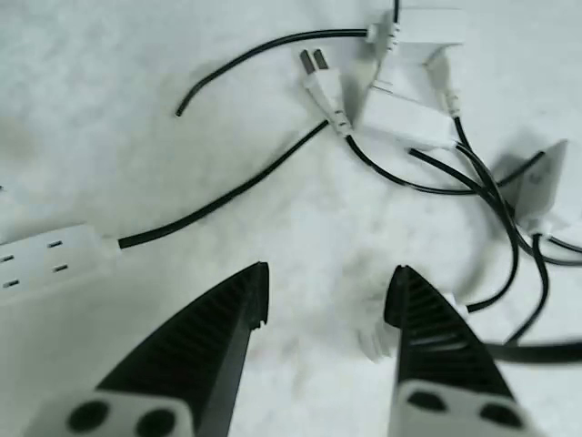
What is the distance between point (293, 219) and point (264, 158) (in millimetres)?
39

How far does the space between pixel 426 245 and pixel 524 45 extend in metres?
0.153

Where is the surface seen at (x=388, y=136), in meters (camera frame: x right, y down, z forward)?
(0.050, -0.046, 0.230)

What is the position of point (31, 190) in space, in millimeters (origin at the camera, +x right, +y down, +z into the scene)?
(-140, -15, 215)

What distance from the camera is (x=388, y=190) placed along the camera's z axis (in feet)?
0.781

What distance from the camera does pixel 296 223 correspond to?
0.228m

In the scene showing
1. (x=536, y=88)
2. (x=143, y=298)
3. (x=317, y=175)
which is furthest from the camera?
(x=536, y=88)

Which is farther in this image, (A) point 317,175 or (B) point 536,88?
(B) point 536,88

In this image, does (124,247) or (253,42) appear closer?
(124,247)

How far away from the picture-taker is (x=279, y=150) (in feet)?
0.772

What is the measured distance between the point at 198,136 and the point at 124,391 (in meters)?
0.173

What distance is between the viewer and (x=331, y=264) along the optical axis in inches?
8.87

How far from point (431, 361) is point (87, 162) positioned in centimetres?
20.4

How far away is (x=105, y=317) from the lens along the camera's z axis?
207 mm

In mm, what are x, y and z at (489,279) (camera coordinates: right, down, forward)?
(108, 35, 234)

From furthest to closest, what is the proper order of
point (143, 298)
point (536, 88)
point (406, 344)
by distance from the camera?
point (536, 88), point (143, 298), point (406, 344)

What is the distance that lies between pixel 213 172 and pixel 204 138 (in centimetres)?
2.0

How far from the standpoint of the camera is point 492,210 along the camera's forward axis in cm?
24.3

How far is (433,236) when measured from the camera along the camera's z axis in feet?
0.773

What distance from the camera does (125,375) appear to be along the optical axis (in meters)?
0.084

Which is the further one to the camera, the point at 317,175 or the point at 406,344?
the point at 317,175

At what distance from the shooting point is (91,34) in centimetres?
23.6

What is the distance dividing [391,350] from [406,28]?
0.580ft
